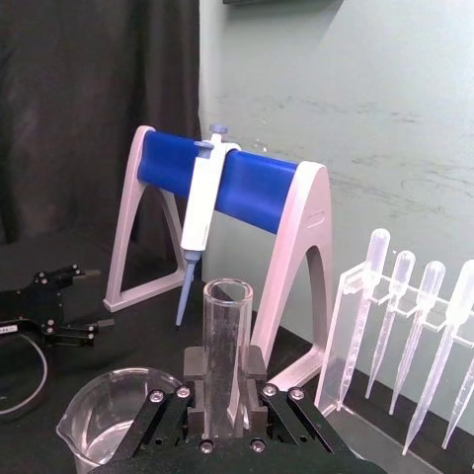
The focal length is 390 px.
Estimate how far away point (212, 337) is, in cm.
14.2
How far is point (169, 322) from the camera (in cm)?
59.0
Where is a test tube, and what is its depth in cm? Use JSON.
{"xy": [227, 296], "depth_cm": 14.6}
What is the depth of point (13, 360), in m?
0.50
